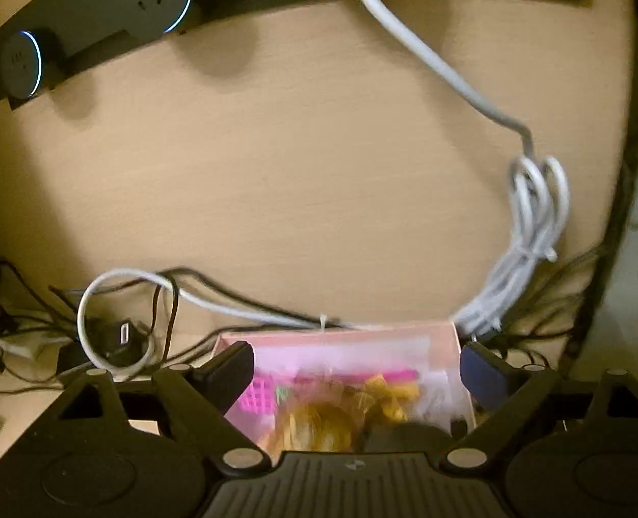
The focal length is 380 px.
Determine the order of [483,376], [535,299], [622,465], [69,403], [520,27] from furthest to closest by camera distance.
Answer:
[535,299] > [520,27] > [483,376] > [69,403] > [622,465]

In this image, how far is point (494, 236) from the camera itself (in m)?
0.284

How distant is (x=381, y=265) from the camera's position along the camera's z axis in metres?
0.319

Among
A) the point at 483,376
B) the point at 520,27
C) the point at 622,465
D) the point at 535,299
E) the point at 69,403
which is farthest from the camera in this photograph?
the point at 535,299

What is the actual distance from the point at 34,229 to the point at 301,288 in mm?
328

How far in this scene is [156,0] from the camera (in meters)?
0.187

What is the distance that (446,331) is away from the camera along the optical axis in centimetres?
28.0

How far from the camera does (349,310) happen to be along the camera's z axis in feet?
1.159

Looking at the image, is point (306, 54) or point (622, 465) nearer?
point (622, 465)

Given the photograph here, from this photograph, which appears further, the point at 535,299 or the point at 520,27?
the point at 535,299

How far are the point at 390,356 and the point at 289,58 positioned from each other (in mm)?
242

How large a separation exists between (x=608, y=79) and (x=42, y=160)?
49.7cm

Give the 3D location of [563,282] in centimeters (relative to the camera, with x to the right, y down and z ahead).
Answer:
(20.5, 1.9, 27.3)

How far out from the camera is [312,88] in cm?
24.2

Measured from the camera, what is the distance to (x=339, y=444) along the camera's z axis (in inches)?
8.74

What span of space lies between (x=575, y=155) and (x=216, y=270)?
0.320m

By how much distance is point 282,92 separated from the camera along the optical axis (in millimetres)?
246

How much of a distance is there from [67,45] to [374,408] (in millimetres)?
371

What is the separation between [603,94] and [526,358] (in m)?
0.238

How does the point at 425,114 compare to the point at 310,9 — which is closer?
the point at 310,9

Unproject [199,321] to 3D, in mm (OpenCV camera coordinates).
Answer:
(-129, 66, 394)

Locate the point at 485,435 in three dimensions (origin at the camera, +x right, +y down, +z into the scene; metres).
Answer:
(0.030, 0.033, 0.061)

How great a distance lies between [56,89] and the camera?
0.258m
